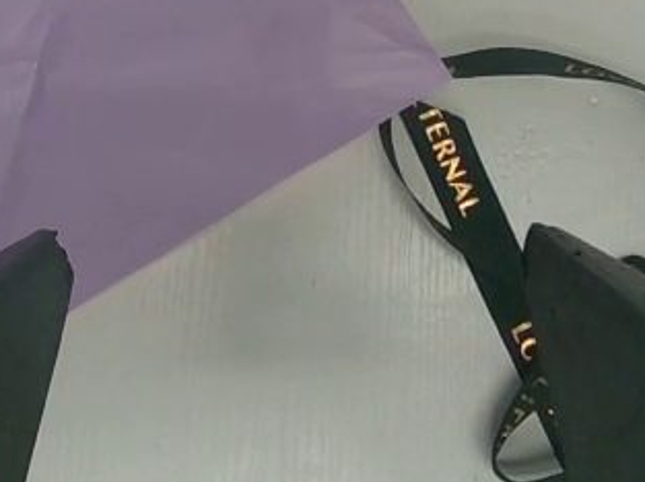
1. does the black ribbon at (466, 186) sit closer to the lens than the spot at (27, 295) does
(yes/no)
No
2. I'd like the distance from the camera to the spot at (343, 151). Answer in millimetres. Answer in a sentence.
Measured from the camera, the spot at (343, 151) is 360 millimetres away.
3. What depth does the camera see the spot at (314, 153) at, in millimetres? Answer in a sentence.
The distance from the camera to the spot at (314, 153) is 330 millimetres.
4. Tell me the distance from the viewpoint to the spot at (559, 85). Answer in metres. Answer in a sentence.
The spot at (559, 85) sits 0.363 metres from the camera.
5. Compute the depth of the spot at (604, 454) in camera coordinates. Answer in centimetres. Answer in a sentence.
Relative to the camera, the spot at (604, 454) sits at a depth of 11.7 centimetres.
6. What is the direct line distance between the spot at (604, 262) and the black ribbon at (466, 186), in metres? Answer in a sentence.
The direct distance between the spot at (604, 262) and the black ribbon at (466, 186) works out to 0.240 metres.
